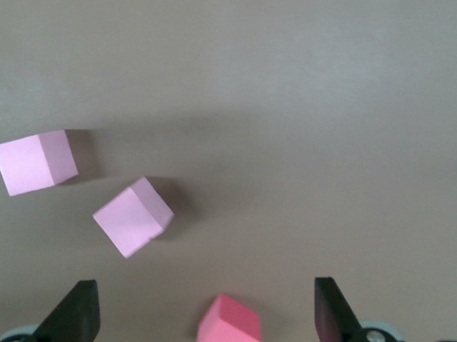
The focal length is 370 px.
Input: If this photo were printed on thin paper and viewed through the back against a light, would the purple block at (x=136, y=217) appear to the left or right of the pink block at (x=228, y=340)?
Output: right
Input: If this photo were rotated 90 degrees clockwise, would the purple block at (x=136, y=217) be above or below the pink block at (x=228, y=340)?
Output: above
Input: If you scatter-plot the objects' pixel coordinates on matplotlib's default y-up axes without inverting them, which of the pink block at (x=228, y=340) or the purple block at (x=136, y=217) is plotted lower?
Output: the purple block
